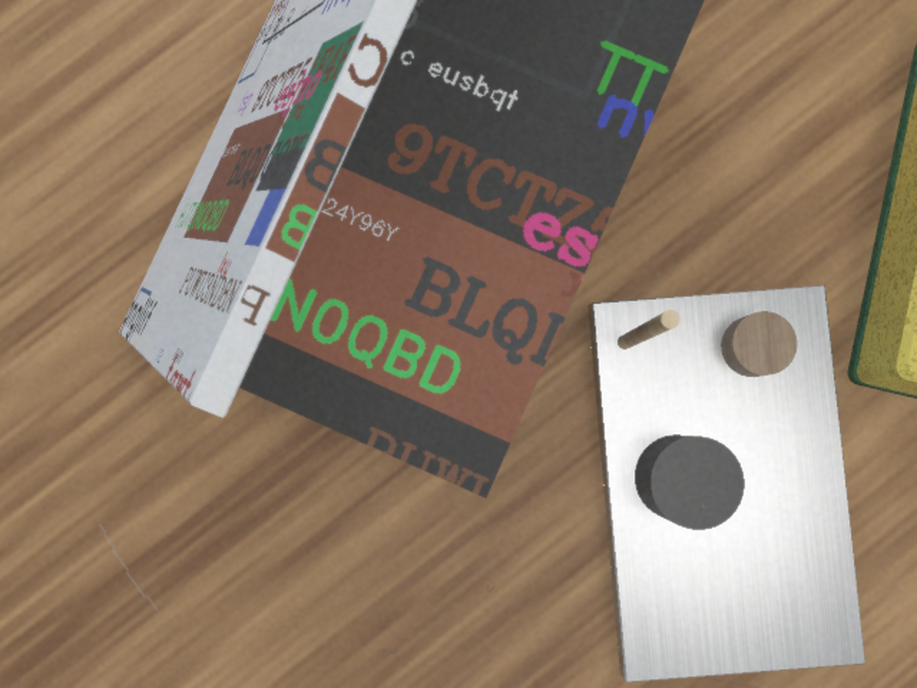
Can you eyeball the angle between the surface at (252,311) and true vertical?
62 degrees.
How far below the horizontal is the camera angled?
85 degrees.
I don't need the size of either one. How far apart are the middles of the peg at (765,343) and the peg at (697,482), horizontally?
0.043 m.
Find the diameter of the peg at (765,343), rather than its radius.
0.017 m.
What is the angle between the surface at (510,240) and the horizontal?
0 degrees.
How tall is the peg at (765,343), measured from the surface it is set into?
0.013 m.
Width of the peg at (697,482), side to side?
0.024 m.
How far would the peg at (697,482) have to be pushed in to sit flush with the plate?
0.025 m.
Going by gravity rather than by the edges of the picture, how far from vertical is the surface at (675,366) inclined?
90 degrees.
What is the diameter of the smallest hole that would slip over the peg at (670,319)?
0.004 m.
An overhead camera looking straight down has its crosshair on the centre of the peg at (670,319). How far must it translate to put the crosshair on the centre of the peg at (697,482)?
0.041 m.
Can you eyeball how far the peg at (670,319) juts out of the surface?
0.063 m.
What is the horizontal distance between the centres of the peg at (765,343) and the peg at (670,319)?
0.036 m.
